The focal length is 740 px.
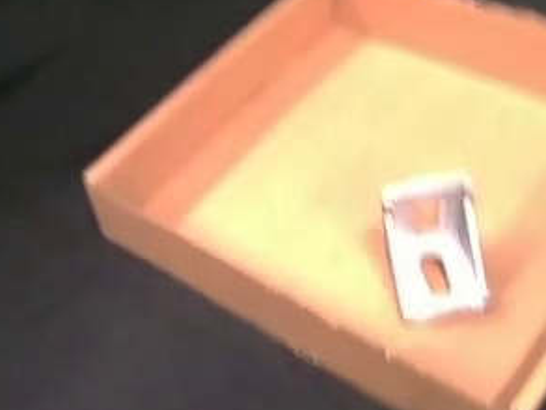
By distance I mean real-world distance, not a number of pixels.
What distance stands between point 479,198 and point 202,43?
0.193m

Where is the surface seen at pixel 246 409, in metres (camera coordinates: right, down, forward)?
(-0.011, 0.080, 0.288)

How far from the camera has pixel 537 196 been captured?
1.168ft

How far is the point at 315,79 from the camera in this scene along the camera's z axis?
420 mm

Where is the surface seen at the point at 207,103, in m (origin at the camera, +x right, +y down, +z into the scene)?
(-0.034, -0.052, 0.375)

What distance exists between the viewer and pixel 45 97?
16.67 inches

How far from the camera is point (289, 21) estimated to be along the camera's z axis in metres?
0.410

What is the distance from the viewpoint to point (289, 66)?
42.7 centimetres

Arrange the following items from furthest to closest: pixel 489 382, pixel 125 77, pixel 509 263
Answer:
1. pixel 125 77
2. pixel 509 263
3. pixel 489 382

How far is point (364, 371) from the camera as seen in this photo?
0.917ft

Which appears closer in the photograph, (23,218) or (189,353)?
(189,353)

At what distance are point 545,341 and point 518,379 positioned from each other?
0.021 meters

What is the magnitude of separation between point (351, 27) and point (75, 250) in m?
0.213

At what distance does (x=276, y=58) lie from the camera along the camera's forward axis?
0.414 metres

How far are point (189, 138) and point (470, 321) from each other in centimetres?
15.8

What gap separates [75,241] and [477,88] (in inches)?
8.88

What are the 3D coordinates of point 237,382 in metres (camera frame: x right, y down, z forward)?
(-0.015, 0.072, 0.295)

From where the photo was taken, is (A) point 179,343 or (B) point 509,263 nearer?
(A) point 179,343

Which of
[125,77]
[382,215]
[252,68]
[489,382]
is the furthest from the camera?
[125,77]

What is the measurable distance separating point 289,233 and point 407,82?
0.123 metres

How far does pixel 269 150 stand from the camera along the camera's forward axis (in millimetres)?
384

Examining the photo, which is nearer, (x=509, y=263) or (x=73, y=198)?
(x=509, y=263)

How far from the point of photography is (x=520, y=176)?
0.366m
